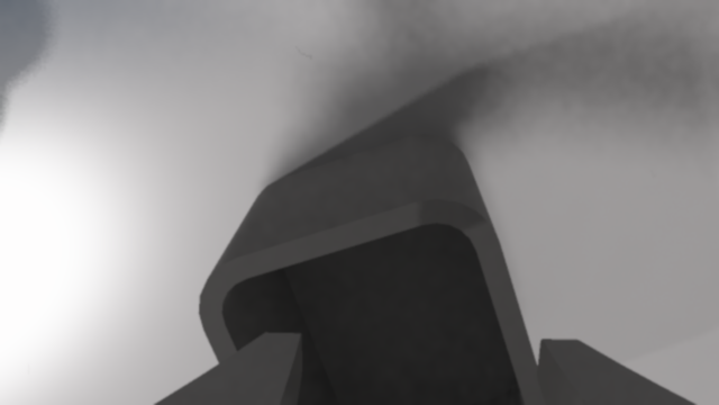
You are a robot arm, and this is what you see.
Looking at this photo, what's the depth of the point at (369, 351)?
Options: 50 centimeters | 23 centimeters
23 centimeters

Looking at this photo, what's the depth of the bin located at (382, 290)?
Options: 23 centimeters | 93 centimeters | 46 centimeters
23 centimeters

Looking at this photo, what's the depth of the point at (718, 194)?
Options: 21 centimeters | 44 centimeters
21 centimeters

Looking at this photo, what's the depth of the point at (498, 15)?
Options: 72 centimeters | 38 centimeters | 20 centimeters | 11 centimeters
20 centimeters

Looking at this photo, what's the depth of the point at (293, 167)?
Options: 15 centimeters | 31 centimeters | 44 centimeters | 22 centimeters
22 centimeters

